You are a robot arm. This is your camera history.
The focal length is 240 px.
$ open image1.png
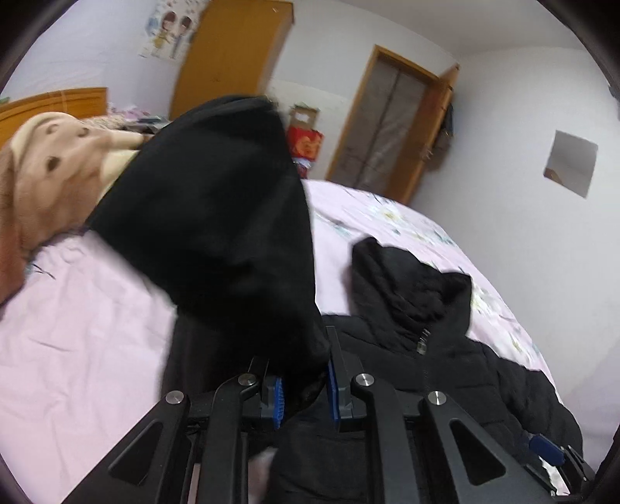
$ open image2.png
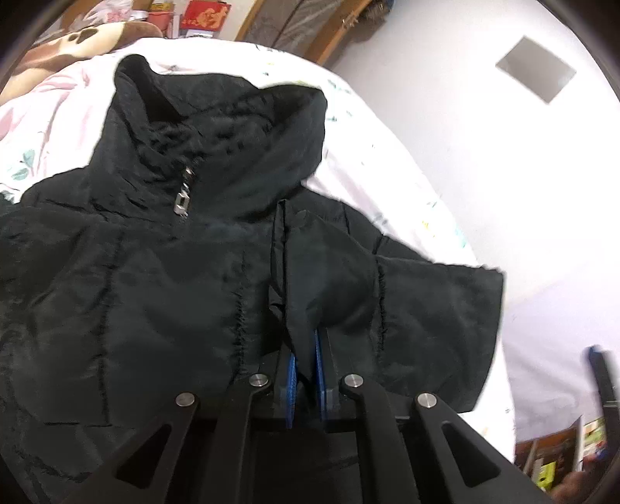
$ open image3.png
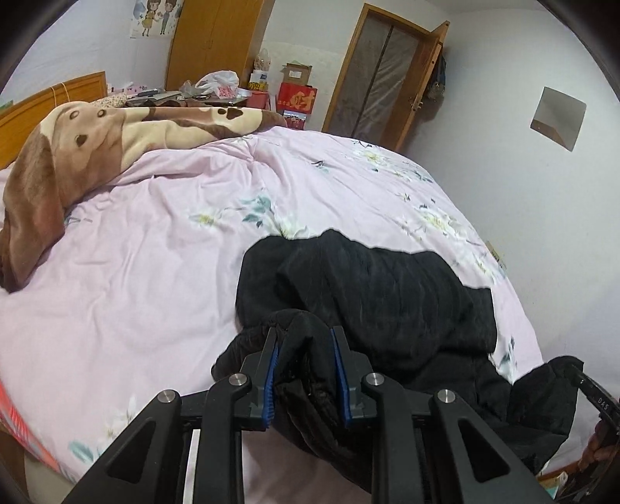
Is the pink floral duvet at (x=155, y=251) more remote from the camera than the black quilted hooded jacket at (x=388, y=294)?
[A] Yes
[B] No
A
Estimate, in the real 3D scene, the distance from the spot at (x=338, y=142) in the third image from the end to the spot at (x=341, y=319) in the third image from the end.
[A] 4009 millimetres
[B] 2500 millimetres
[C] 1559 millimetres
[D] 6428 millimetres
B
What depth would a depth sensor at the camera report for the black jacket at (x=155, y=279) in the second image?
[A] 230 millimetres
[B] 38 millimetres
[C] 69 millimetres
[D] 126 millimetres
D
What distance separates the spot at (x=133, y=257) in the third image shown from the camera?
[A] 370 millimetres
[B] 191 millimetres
A
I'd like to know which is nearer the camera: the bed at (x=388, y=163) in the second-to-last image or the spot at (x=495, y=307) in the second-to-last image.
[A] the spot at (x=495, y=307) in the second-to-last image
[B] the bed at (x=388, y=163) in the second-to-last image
A
